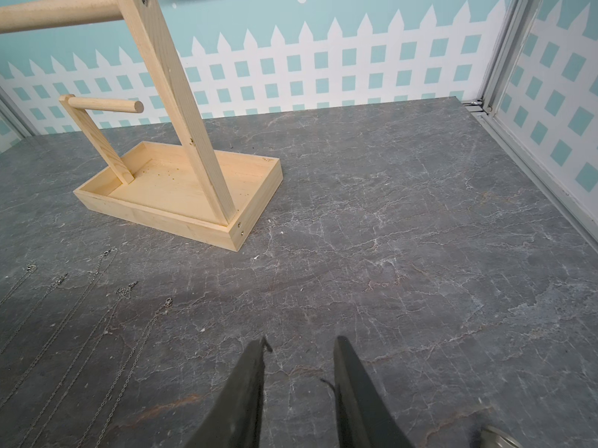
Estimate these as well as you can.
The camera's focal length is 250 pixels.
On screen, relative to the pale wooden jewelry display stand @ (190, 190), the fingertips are lower.
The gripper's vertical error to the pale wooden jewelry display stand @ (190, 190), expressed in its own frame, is 67 millimeters down.
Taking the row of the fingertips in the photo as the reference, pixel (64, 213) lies above it.
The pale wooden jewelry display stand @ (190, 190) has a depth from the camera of 433 millimeters.
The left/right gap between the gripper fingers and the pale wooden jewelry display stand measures 189 millimeters left.
